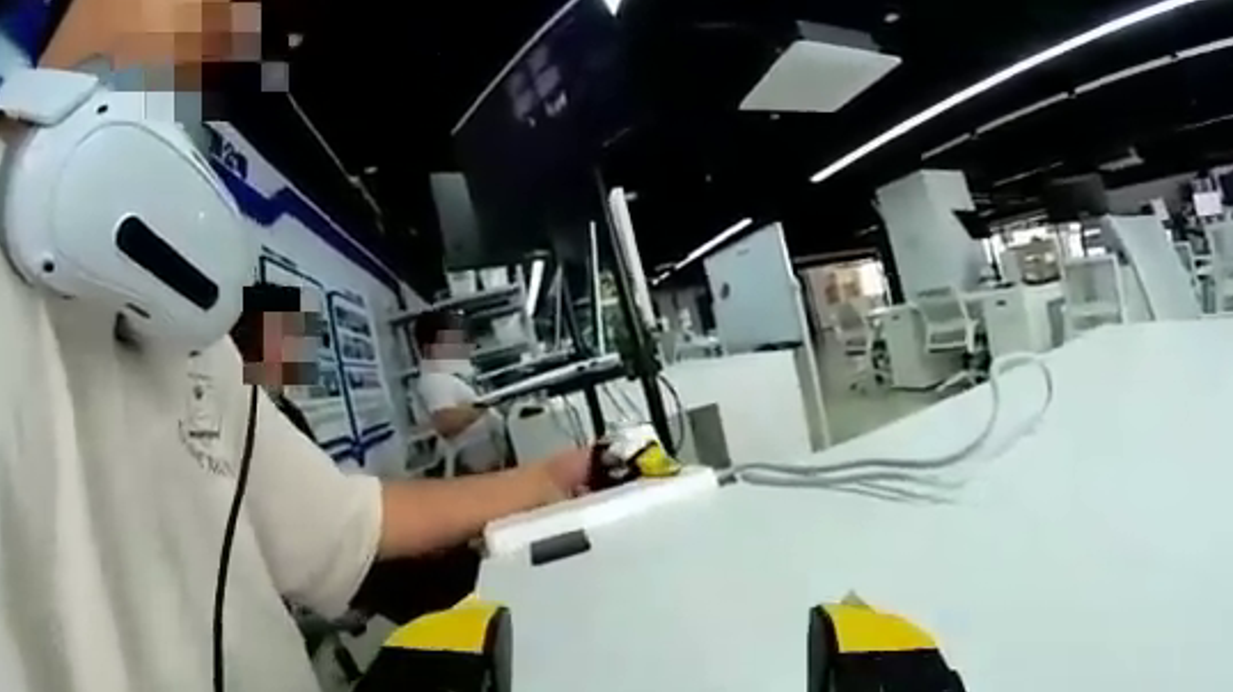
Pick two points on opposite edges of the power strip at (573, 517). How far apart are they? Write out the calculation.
Physical span ≈ 22.1 cm
Edge pixels: (487, 542), (716, 477)
Span in pixels = √((716 - 487)² + (542 - 477)²) = 238 px
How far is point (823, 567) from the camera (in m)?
0.253
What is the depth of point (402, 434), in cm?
397.6
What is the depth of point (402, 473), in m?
3.674
